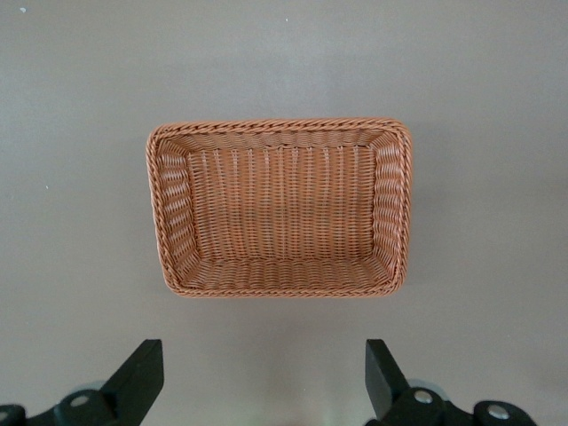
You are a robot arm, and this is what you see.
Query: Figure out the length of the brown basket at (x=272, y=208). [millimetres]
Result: I'd guess 342 mm.
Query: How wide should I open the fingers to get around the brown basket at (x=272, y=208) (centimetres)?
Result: About 24.1 cm.
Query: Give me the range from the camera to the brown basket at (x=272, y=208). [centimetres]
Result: It's 51.9 cm away.
